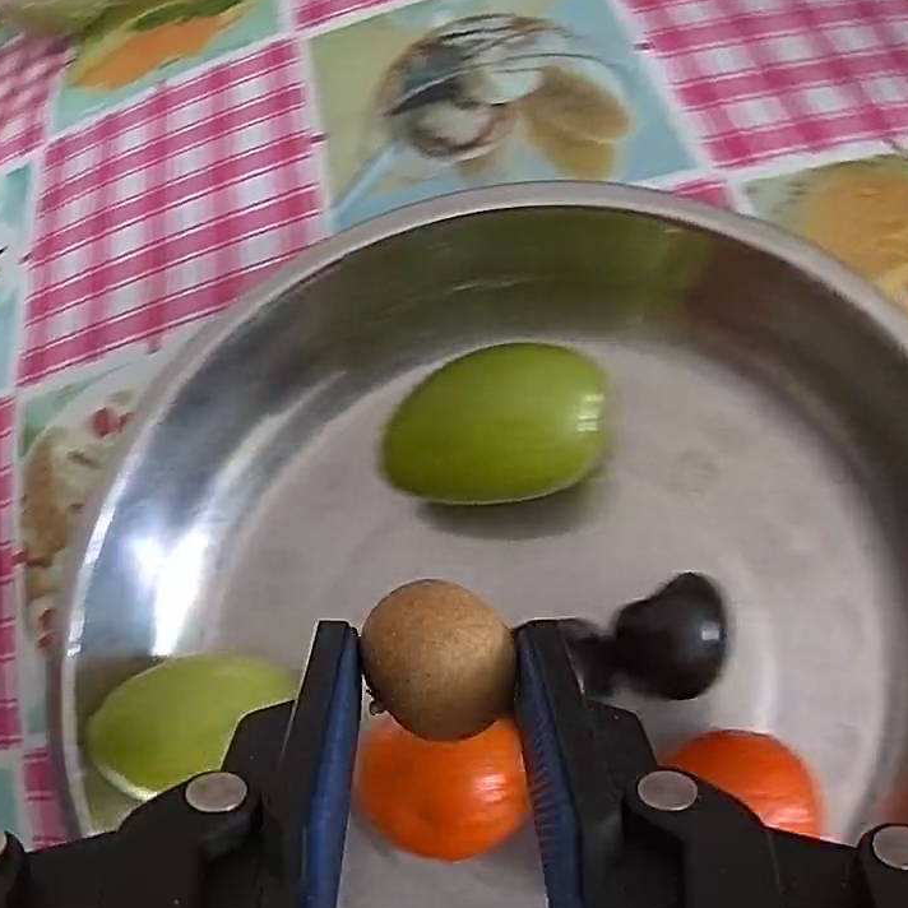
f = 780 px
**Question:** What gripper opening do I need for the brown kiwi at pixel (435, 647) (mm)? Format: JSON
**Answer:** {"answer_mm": 25}

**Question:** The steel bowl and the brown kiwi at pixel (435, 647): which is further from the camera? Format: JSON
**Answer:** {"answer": "steel bowl"}

